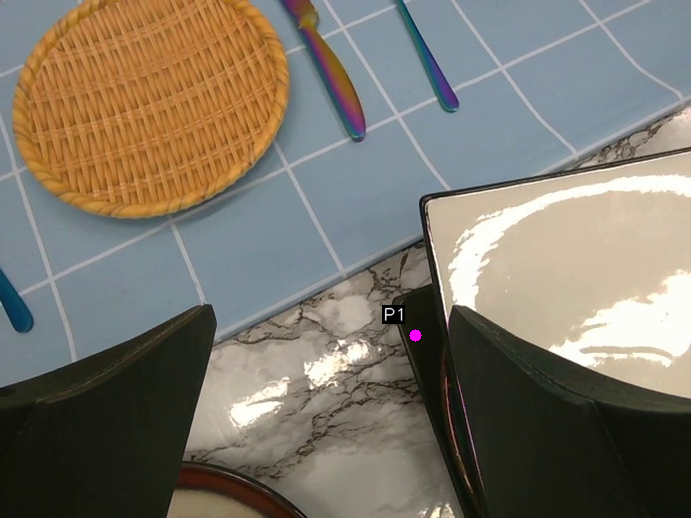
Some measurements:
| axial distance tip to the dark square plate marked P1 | 0.037 meters |
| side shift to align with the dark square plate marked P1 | right by 0.044 meters |
